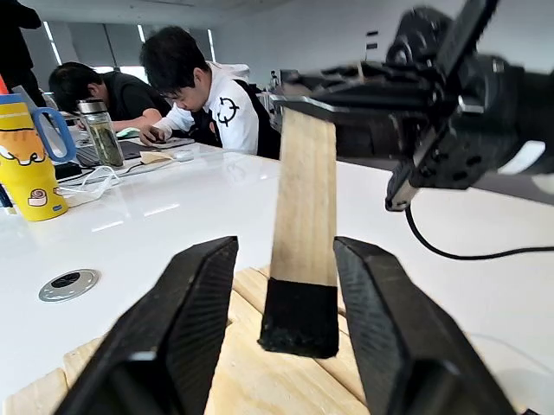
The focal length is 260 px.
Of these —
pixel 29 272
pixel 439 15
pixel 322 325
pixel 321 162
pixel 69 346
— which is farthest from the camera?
pixel 29 272

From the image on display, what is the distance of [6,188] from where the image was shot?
1.457 feet

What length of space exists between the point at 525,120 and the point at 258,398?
21.9 centimetres

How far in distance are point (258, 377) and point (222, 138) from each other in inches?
37.83

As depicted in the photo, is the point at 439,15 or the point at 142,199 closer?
the point at 439,15

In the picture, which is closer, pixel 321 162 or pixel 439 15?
pixel 321 162

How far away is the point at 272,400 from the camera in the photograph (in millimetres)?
166

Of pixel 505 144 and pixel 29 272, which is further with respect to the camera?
pixel 29 272

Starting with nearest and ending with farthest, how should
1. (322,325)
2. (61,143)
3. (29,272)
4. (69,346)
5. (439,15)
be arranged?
1. (322,325)
2. (439,15)
3. (69,346)
4. (29,272)
5. (61,143)

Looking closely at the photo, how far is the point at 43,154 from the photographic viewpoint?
1.500 feet

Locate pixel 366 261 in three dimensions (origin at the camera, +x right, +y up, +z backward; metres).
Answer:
(0.023, -0.010, -0.072)

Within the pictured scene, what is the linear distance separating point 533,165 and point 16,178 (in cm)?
65.3

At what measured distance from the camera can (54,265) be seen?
1.121 ft

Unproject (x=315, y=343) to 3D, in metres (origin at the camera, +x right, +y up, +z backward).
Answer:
(0.012, -0.043, -0.096)

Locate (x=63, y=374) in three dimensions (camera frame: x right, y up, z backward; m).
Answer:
(-0.153, -0.103, -0.181)

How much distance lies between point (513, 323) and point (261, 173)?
543 millimetres

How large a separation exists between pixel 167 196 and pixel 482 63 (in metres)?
0.54

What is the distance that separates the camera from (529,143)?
0.14 metres

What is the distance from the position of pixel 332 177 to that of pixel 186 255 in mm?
84

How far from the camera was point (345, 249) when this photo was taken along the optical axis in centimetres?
8.6

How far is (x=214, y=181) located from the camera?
2.006ft

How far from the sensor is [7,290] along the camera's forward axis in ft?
0.99

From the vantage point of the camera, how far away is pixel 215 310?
7.6 cm
